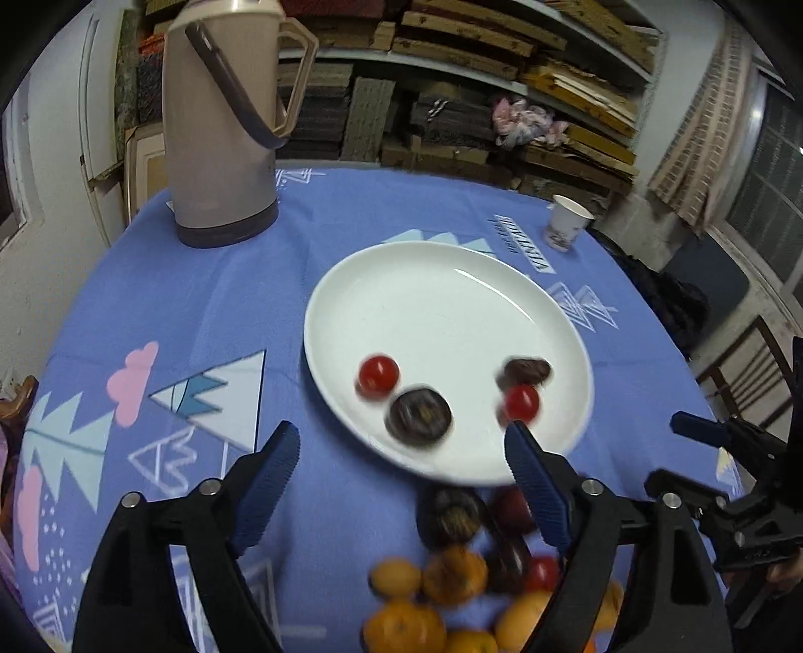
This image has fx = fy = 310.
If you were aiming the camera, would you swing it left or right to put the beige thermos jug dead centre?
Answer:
Left
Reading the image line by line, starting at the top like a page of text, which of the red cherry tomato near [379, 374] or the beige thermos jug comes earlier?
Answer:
The beige thermos jug
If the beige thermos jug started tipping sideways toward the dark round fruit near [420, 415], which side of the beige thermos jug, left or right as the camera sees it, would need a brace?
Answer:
Right
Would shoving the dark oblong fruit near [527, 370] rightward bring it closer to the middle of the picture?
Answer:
No
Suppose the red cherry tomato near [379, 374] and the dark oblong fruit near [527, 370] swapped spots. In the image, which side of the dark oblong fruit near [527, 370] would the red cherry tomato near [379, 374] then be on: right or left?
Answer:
Right
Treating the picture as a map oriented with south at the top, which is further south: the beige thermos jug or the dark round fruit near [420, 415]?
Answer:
The beige thermos jug
